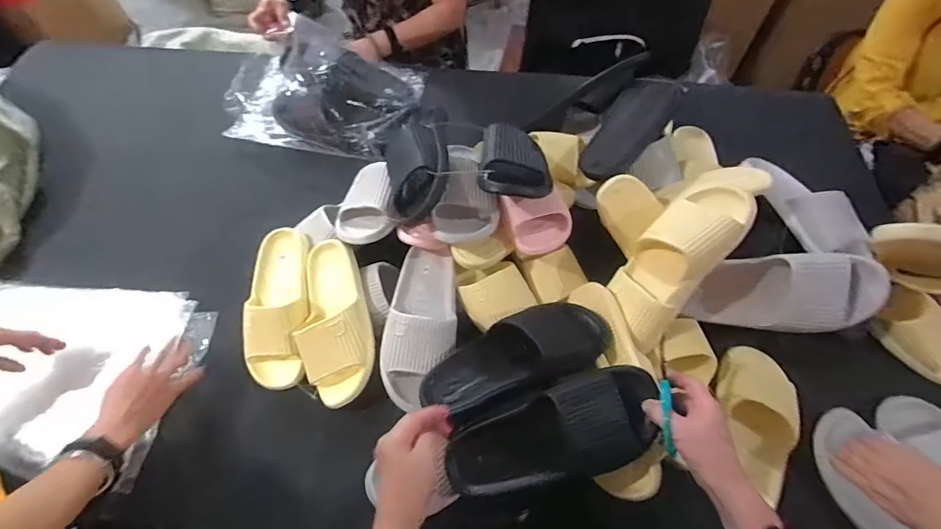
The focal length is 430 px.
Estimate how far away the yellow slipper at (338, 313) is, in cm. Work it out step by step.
Opposite edges: (313, 246), (351, 402)
Real size across the line of sight ≈ 24.8 cm
Size in pixels = √((351 − 313)² + (402 − 246)²) = 161 px
Distance = focal length × real size / size in pixels = 430 × 24.8 / 161 = 66.2 cm
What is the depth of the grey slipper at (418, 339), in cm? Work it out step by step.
Opposite edges: (444, 256), (402, 410)
Real size across the line of sight ≈ 23.9 cm
Size in pixels = √((444 − 402)² + (410 − 256)²) = 160 px
Distance = focal length × real size / size in pixels = 430 × 23.9 / 160 = 64.2 cm
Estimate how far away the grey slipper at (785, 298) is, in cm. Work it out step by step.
Opposite edges: (691, 296), (889, 296)
Real size across the line of sight ≈ 29.1 cm
Size in pixels = 889 − 691 = 198 px
Distance = focal length × real size / size in pixels = 430 × 29.1 / 198 = 63.2 cm
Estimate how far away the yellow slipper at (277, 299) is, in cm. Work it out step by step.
Opposite edges: (280, 227), (275, 390)
Real size across the line of sight ≈ 26.1 cm
Size in pixels = √((280 − 275)² + (390 − 227)²) = 163 px
Distance = focal length × real size / size in pixels = 430 × 26.1 / 163 = 68.9 cm
